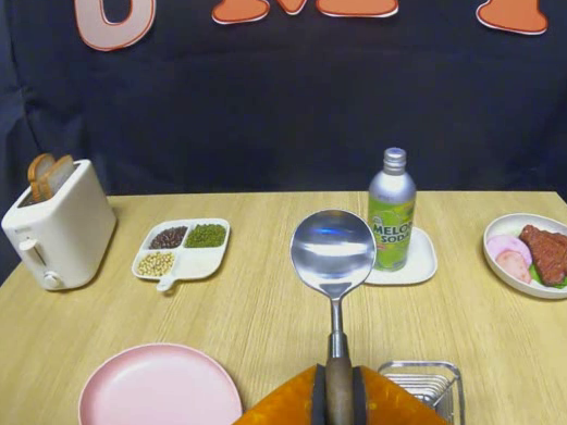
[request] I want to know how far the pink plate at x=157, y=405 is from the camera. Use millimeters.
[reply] 336 millimeters.
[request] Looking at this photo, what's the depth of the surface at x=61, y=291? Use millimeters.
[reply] 532 millimeters.
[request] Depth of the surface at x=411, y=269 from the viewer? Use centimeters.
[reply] 49.7 centimeters.
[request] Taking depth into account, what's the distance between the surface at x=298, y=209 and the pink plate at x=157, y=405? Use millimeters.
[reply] 485 millimeters.
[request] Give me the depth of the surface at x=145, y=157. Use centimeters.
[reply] 91.5 centimeters.
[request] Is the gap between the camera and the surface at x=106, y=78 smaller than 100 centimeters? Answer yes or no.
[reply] Yes.
